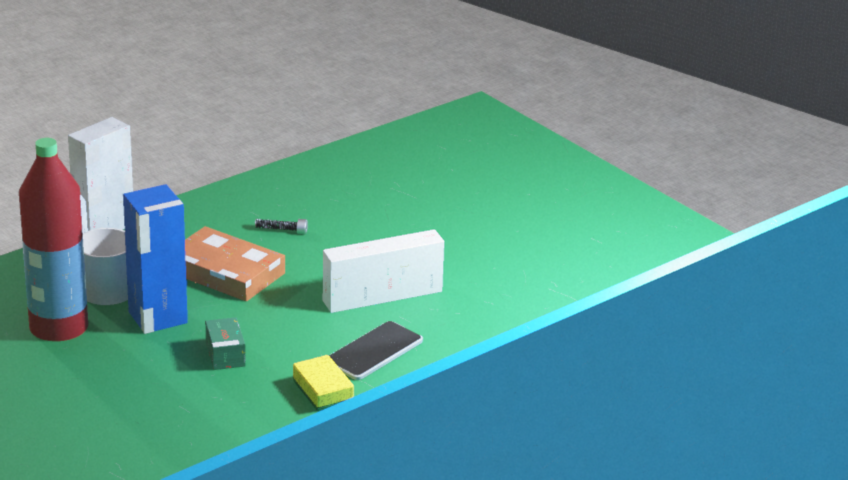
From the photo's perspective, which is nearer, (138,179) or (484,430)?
(484,430)

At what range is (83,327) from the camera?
315.9cm

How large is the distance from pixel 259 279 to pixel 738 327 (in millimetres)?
762

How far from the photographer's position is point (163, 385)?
3050 mm

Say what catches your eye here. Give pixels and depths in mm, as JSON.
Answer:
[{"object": "bolt", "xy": [283, 225], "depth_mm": 3423}, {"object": "box", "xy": [102, 170], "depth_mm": 3343}]

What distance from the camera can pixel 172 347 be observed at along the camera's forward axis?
123.45 inches

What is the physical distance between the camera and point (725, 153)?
16.815 ft

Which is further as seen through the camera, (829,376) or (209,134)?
(209,134)

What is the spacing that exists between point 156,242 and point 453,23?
8.986 ft

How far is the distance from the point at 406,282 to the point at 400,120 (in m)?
0.60

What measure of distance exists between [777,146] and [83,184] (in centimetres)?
230.6

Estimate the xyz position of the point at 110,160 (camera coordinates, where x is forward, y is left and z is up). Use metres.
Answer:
(3.348, 0.497, 0.126)

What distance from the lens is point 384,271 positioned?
10.596 feet

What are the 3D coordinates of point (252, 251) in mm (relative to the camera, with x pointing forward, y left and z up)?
(3314, 269, -18)

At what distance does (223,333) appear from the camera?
3.10 meters

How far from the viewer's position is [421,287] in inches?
128.81

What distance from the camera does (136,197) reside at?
3.10 metres

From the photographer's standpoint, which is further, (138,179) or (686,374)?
(138,179)
